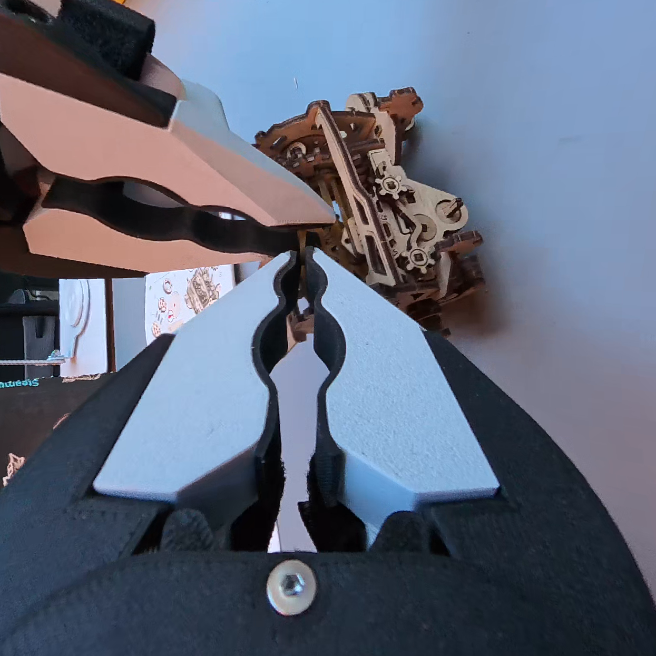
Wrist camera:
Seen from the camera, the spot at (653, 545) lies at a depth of 15 cm.
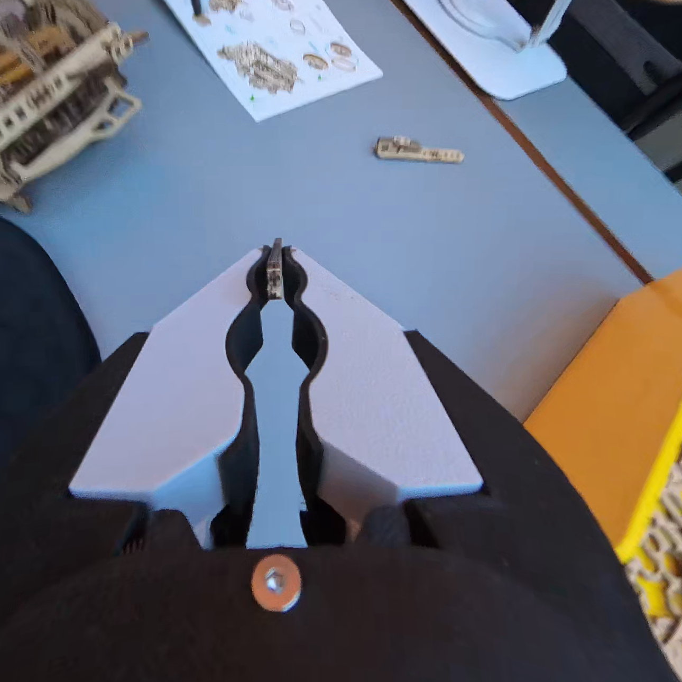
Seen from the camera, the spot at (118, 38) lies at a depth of 15 cm.
